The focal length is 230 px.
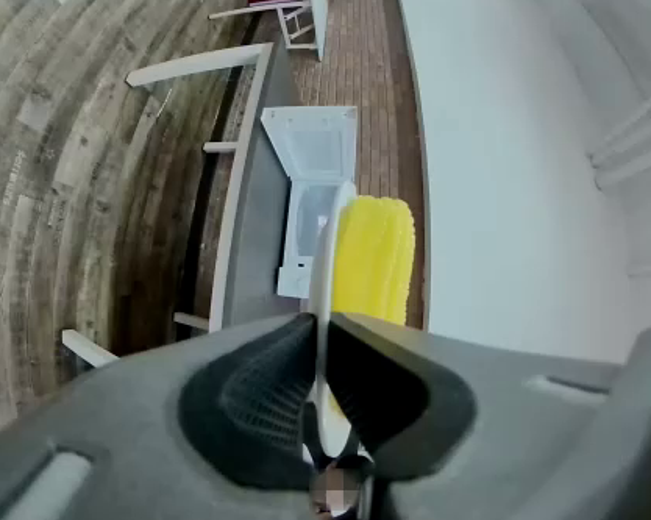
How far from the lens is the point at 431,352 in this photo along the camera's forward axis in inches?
3.01

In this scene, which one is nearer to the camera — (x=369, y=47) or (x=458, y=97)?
(x=458, y=97)

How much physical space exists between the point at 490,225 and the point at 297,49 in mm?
1887

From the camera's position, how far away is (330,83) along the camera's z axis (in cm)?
134.9

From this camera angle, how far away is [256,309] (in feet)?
2.27

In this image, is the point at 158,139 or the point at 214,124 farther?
the point at 214,124

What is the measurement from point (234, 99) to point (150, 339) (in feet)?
5.42

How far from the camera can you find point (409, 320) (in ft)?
4.16

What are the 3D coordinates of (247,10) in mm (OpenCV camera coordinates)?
(-513, -1559, 924)

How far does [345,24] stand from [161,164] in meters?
1.86

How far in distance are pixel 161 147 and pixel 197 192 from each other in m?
0.40

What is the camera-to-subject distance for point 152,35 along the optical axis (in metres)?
0.65

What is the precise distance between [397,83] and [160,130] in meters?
1.56

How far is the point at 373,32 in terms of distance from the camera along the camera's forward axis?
1.33 metres

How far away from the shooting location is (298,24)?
1172 mm

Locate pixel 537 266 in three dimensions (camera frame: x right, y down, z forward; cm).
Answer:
(117.9, 9.6, 108.3)

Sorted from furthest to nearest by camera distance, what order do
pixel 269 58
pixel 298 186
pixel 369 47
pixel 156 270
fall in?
pixel 369 47
pixel 156 270
pixel 298 186
pixel 269 58

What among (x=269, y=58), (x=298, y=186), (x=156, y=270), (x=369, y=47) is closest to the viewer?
(x=269, y=58)

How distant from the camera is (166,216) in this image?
1.14 meters

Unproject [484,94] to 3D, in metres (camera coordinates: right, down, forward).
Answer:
(1.076, -1.028, 1.123)

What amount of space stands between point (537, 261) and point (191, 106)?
2228 millimetres

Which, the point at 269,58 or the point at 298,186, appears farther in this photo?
the point at 298,186

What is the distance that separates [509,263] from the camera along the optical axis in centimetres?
110.2
